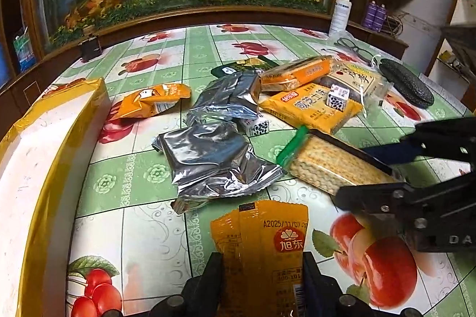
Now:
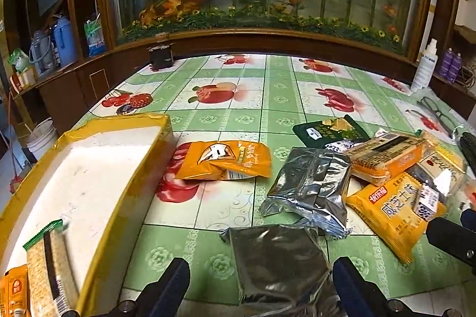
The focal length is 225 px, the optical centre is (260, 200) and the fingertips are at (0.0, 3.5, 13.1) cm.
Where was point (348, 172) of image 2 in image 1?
[256, 81]
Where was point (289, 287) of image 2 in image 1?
[212, 156]
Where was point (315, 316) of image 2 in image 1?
[245, 181]
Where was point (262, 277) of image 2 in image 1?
[187, 156]
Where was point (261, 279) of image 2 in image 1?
[187, 157]
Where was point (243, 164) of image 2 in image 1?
[168, 96]
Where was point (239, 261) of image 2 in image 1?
[168, 152]
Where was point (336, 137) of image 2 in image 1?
[249, 69]
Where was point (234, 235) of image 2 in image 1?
[162, 137]
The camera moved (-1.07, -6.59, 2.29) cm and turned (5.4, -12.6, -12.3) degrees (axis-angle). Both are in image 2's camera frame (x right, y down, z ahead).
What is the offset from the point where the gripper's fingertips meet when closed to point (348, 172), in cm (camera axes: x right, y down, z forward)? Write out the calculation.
In image 1: (256, 81)
Lens distortion: too large to triangulate
Depth by eye ≈ 17.1 cm
Right of the camera ≈ 7.1 cm
Down from the camera ≈ -2.2 cm
From the fingertips = (right, down, depth) − fingertips = (7.1, -2.2, 17.1) − (0.0, 3.5, 13.1) = (7.1, -5.7, 4.0) cm
Would closing now pinch that exact spot? no
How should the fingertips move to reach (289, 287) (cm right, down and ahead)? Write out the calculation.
In image 1: (212, 156)
Lens distortion: small
Corrected for the turn = (212, 156) rotated by (-5.4, 12.6, 12.3) degrees = (270, 175)
Disparity in y = 175 − 287 = -112 px
Pixels from centre = 175 − 200 = -25 px
Depth = (focal length × move down − pixels from centre × move ahead) / disparity = (225 × (-6.59) − (-25) × 2.29) / (-112) = (-1482.75 − (-57.25)) / (-112) = -1425.5 / (-112) = 12.7 cm
Right of the camera ≈ 1.7 cm
Down from the camera ≈ 5.2 cm
From the fingertips = (right, down, depth) − fingertips = (1.7, 5.2, 12.7) − (0.0, 3.5, 13.1) = (1.7, 1.7, -0.4) cm
Would closing now pinch that exact spot? maybe
